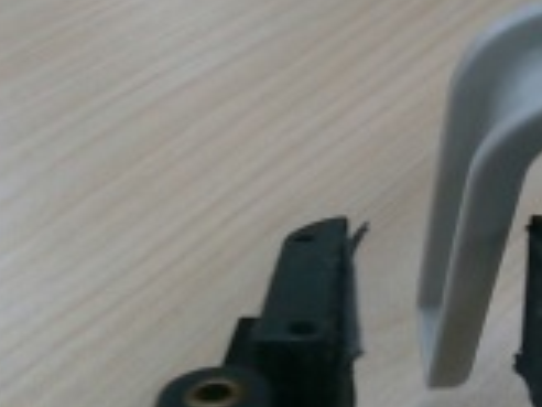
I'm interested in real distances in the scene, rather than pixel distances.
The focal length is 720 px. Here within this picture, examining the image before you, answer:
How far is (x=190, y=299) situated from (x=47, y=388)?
0.125 ft

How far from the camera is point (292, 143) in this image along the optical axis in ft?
0.728

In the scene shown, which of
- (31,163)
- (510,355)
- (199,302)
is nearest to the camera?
(510,355)

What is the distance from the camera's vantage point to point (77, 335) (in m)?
0.184

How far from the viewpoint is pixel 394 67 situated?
0.242 metres

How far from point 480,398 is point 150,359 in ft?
0.256

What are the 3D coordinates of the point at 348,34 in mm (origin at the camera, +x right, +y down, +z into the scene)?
(29, -61, 259)

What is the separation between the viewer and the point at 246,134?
0.748 ft

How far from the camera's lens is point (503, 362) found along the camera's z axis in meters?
0.160

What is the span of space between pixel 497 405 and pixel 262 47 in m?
0.155

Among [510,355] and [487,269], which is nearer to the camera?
[487,269]

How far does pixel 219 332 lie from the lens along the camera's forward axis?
0.178m

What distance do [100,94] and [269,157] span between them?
68 mm

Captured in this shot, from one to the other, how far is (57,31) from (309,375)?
235 millimetres

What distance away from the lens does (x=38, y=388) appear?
17.5 centimetres

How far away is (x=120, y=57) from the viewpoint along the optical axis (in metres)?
0.265

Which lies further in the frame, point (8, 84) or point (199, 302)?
point (8, 84)

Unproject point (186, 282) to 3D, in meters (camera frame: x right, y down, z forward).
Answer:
(-0.021, 0.021, 0.190)

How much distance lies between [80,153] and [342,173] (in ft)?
0.266

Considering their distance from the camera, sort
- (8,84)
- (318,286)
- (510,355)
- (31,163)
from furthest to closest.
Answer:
(8,84)
(31,163)
(510,355)
(318,286)

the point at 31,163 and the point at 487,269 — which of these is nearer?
the point at 487,269

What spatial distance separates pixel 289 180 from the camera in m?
0.211

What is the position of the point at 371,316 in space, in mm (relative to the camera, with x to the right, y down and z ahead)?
(25, 28, 175)
